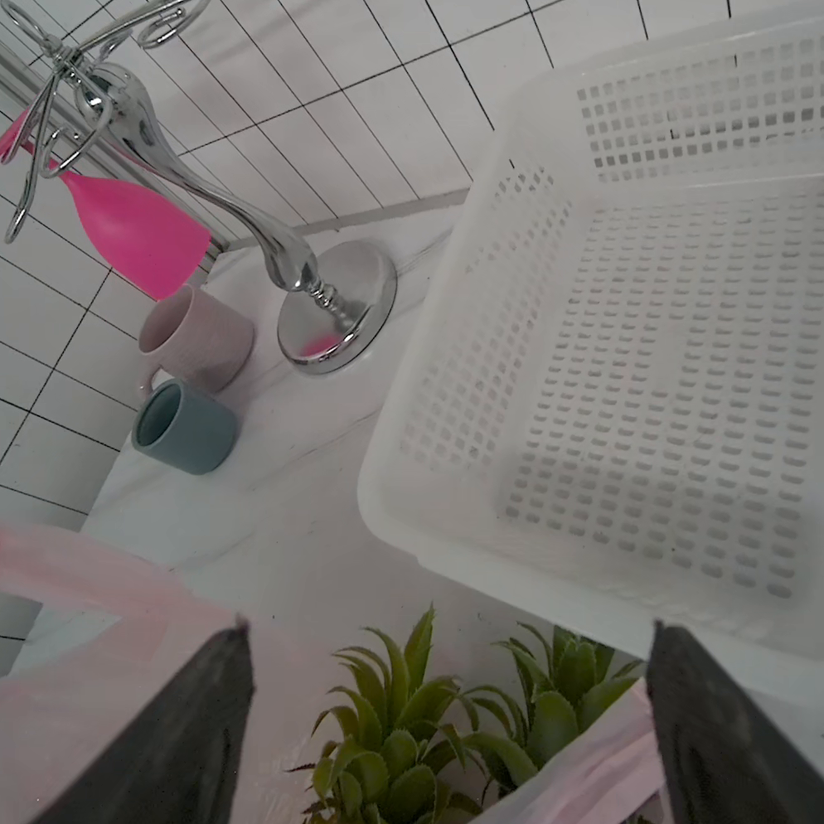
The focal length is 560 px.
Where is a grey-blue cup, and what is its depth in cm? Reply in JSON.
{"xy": [185, 428], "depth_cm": 54.6}
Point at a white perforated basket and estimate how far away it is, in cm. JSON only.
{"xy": [661, 438], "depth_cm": 35.4}
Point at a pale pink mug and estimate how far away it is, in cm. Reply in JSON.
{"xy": [196, 337], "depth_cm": 60.7}
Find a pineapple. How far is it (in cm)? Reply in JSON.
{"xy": [379, 790], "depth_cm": 26.8}
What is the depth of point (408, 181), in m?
0.63
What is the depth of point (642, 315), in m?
0.40
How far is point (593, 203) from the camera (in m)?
0.47
